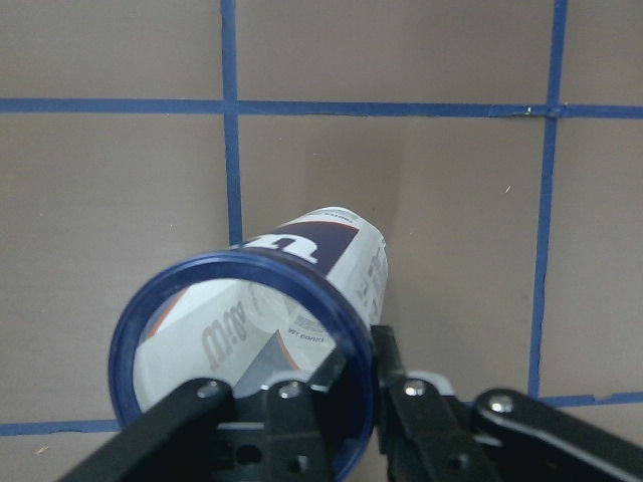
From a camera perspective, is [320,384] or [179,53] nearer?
[320,384]

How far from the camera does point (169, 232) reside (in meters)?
0.344

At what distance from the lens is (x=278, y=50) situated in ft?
1.094

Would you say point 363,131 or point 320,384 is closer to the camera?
point 320,384

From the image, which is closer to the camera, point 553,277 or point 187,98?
point 187,98

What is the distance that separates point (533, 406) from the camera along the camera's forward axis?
105 mm

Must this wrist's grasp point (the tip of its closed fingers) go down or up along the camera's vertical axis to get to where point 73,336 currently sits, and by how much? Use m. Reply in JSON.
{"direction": "down", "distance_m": 0.034}

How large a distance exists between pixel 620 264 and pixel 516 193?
0.357 ft

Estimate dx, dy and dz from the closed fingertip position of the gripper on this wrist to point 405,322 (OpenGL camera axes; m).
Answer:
(0.048, -0.027, -0.212)

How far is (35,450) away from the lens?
35.7 centimetres

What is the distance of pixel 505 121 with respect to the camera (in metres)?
0.356

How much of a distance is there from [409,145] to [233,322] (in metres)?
0.219

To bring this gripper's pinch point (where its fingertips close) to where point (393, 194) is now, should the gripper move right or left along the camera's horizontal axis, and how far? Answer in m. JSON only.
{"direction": "right", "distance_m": 0.037}

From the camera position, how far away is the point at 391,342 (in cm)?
14.3

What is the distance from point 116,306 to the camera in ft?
1.140

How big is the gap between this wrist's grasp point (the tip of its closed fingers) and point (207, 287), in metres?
0.062

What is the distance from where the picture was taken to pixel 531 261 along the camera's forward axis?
14.71 inches

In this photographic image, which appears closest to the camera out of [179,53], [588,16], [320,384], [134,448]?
[134,448]

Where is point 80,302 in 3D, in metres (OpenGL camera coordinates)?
(-0.183, -0.047, -0.345)

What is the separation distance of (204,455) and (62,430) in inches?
13.30

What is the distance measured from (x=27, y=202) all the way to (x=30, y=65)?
0.094 metres

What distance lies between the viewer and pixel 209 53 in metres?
0.329

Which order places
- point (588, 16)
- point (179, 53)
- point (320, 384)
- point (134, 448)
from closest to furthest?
point (134, 448) < point (320, 384) < point (179, 53) < point (588, 16)

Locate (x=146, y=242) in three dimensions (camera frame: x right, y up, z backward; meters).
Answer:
(-0.134, -0.002, -0.343)

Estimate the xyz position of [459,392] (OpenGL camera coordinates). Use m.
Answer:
(0.106, -0.125, -0.383)

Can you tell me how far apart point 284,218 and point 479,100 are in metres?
0.171

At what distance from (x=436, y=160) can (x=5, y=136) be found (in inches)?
12.10
